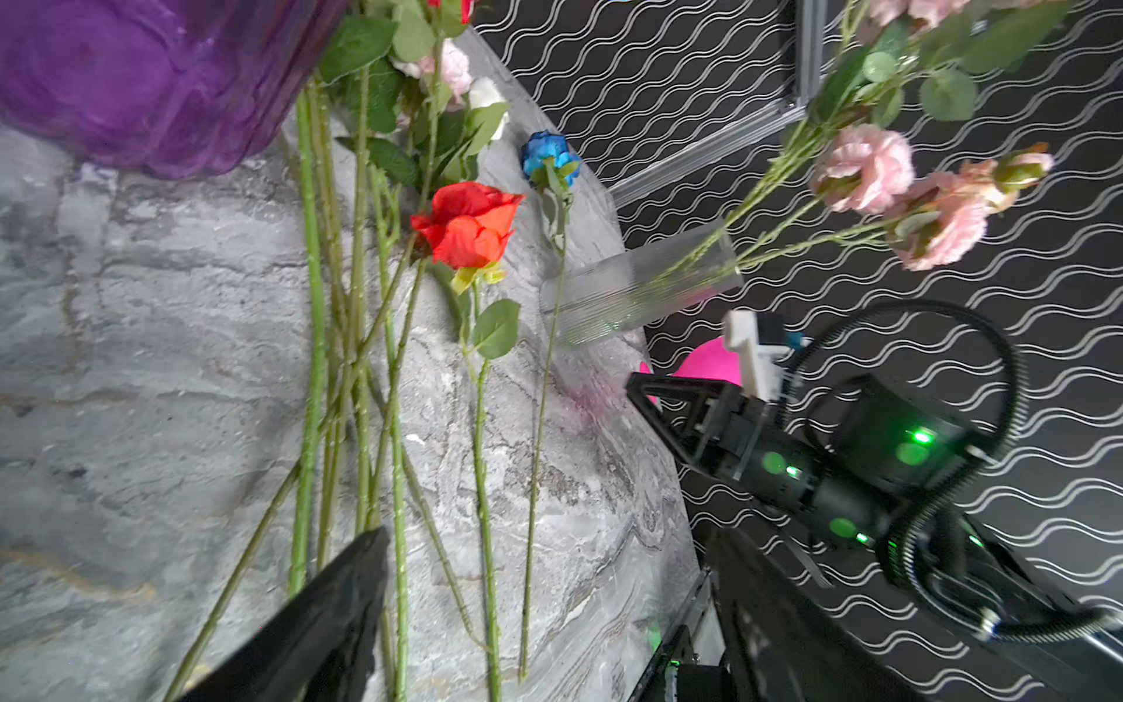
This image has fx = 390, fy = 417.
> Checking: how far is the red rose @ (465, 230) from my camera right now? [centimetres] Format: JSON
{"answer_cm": 25.2}
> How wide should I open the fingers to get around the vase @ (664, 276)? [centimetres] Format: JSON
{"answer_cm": 7.3}
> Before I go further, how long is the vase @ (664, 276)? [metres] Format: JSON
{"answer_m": 0.186}
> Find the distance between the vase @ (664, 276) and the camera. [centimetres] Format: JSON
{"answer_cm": 39.5}
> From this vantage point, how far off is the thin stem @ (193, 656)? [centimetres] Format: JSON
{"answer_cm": 13.8}
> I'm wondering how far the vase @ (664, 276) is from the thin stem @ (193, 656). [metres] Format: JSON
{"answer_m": 0.385}
